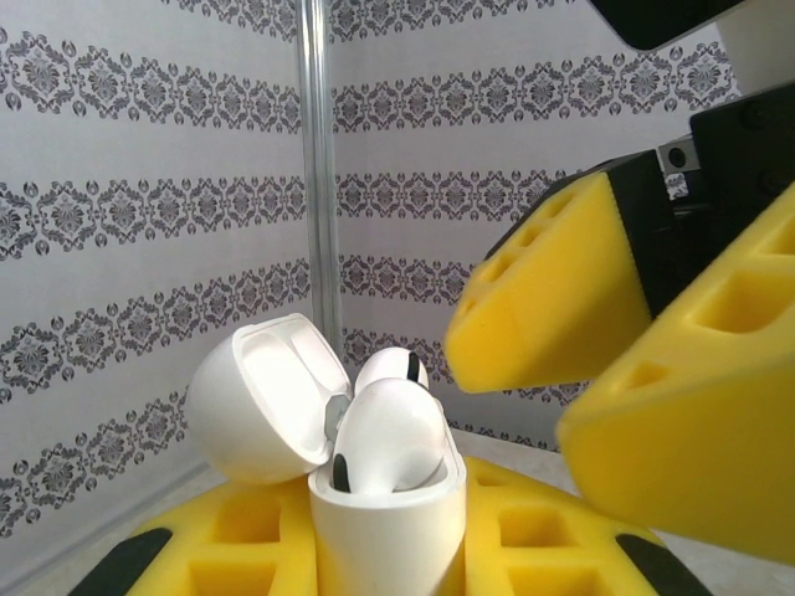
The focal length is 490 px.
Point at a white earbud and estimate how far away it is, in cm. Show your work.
Location: (390, 437)
Endpoints: (337, 436), (445, 436)
Span in pixels = 445 - 337 = 108 px
Real span ≈ 1.5 cm
Distance from the camera = focal length × real span / span in pixels = 490 × 1.5 / 108 = 6.8 cm
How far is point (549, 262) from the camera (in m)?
0.120
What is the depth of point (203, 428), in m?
0.064
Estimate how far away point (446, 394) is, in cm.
80.3
